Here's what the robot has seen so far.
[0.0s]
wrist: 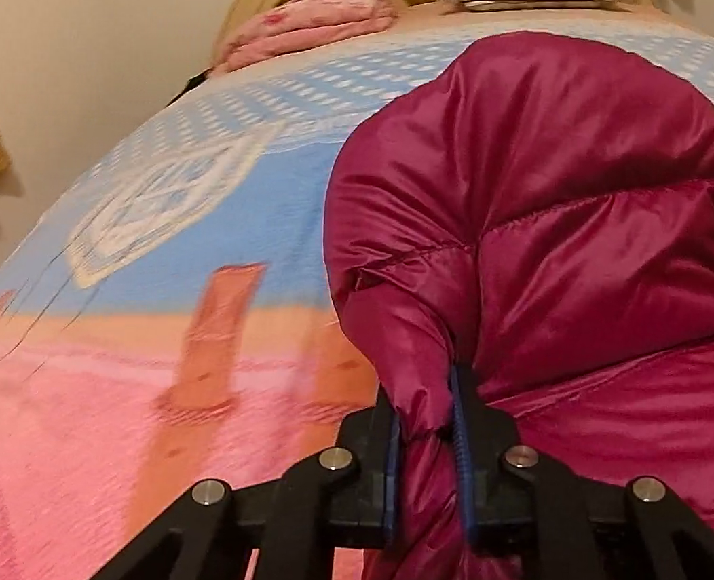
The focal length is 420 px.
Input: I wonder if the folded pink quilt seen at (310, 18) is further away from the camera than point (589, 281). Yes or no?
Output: yes
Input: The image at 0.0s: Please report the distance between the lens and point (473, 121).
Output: approx. 11.7 centimeters
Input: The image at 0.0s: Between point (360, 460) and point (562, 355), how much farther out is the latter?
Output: approx. 2.8 centimeters
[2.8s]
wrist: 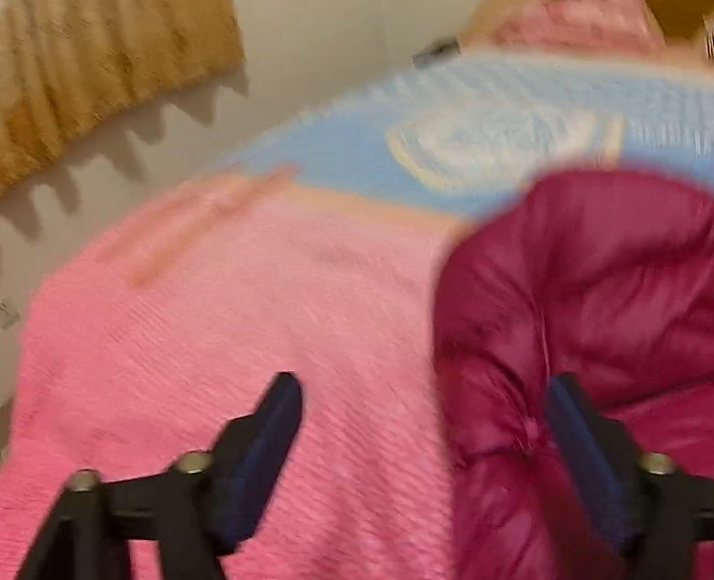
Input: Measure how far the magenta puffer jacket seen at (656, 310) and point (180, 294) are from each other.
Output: approx. 35.5 centimeters
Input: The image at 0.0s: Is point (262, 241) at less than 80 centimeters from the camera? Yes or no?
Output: yes
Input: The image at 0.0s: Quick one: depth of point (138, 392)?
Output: approx. 25.2 centimeters
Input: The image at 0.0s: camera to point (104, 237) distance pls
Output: approx. 45.9 centimeters
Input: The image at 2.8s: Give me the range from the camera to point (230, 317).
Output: approx. 31.5 centimeters
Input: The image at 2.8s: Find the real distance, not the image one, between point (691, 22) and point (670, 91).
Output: approx. 90.7 centimeters
